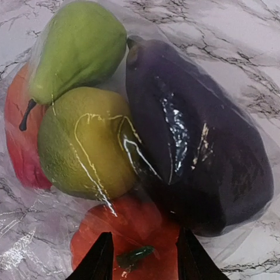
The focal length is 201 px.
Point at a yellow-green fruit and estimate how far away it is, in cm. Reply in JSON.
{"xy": [84, 143], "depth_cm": 9.4}
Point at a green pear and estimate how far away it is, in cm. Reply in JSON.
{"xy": [78, 49], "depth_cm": 10.7}
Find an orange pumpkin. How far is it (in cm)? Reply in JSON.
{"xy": [128, 227], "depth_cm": 10.4}
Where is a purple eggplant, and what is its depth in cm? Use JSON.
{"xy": [203, 151], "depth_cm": 8.7}
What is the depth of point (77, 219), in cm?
15.8
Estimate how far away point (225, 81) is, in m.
0.17
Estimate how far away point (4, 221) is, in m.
0.16
